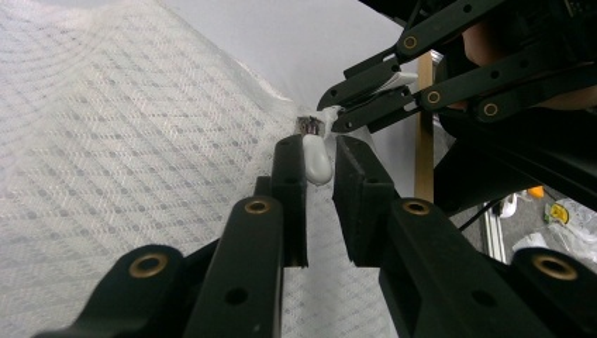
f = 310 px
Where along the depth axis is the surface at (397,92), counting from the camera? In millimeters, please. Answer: 131 millimeters
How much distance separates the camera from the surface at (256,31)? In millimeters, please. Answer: 204 millimeters
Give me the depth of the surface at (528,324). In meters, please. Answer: 0.044 meters
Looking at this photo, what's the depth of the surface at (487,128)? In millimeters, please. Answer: 213 millimeters
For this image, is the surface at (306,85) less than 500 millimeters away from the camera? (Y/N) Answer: Y
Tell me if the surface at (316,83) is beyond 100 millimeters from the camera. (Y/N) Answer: Y
